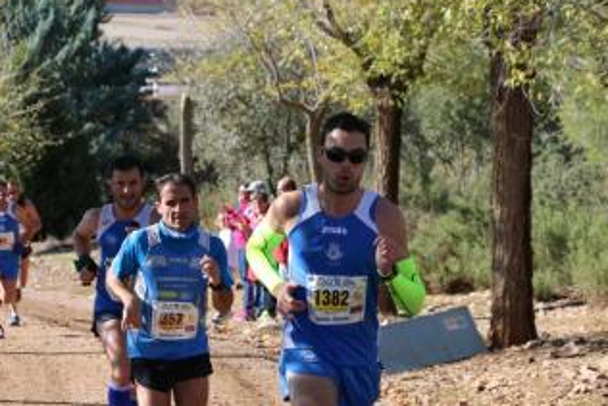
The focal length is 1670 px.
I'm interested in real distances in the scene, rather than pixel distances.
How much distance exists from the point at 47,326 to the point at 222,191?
59.6 ft

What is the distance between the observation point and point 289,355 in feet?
25.9

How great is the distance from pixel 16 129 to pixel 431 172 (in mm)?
9784

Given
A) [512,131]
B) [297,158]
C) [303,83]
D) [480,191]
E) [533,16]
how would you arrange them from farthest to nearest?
[297,158] → [480,191] → [303,83] → [512,131] → [533,16]

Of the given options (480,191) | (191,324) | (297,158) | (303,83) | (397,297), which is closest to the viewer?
(397,297)

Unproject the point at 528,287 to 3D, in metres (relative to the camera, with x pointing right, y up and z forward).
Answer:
(2.58, -0.97, 19.08)

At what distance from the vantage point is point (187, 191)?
32.3ft

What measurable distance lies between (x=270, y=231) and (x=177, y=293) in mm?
1746

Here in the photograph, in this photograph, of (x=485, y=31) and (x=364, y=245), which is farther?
(x=485, y=31)

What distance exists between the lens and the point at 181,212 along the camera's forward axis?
9827mm

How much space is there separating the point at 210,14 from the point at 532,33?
27.8 m

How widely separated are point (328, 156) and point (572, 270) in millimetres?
17145

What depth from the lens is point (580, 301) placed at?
24284 millimetres

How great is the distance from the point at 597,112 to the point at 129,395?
1635cm

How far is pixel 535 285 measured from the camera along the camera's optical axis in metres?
25.1

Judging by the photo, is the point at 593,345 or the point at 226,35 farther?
the point at 226,35

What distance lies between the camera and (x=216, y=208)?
3824cm

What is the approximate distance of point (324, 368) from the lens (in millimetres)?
7765

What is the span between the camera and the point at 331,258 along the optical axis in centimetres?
778

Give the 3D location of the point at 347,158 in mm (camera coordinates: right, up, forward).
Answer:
(200, 205, 7704)

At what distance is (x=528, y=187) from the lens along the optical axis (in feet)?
62.1

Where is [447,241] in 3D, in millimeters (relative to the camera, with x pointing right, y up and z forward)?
(2399, -644, 27809)
